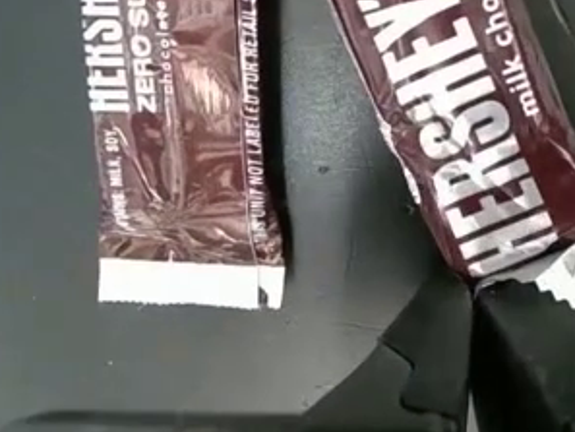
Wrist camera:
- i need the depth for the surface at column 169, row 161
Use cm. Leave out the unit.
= 10.0
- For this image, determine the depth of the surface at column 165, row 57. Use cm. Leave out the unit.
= 9.5
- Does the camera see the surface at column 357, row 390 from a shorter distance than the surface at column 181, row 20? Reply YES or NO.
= YES
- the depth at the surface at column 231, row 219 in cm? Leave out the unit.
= 10.0
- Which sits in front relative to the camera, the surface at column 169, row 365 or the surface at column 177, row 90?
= surface at column 177, row 90
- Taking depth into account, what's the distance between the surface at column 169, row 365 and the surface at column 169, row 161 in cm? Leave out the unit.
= 4.0
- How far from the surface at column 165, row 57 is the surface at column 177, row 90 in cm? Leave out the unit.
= 0.5
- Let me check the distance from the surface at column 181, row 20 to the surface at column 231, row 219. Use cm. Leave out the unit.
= 3.0
